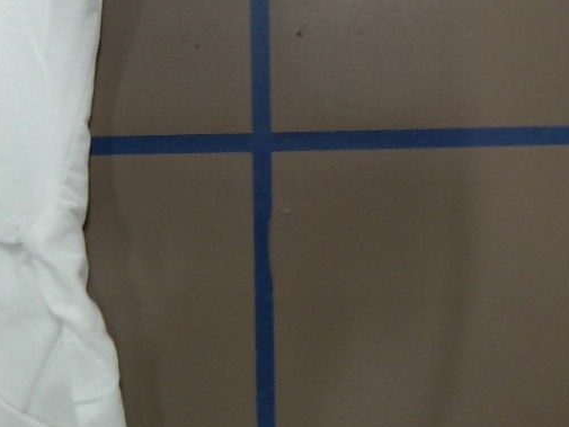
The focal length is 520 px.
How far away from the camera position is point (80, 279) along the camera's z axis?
259mm

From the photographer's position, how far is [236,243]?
0.893 feet

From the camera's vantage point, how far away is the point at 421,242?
0.271 metres

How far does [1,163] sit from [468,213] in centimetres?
24.3

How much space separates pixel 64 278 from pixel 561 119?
263mm

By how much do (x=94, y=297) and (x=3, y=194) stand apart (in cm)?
7.1

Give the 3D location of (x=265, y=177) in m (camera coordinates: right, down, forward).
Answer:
(-0.010, -0.019, 0.272)

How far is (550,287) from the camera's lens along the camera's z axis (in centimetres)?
27.0

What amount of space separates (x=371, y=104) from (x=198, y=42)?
0.317ft

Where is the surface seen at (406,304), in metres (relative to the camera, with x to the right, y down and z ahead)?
(0.062, 0.047, 0.271)

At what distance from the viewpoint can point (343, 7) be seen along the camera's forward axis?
0.272 meters

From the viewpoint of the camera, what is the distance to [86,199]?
0.268 metres

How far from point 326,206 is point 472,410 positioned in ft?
0.418

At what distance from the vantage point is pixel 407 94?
0.890ft

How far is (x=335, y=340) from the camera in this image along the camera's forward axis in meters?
0.271

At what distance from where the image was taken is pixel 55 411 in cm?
26.7

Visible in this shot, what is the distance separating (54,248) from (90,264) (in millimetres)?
23

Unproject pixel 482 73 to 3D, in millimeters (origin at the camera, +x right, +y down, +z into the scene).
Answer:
(102, -72, 271)
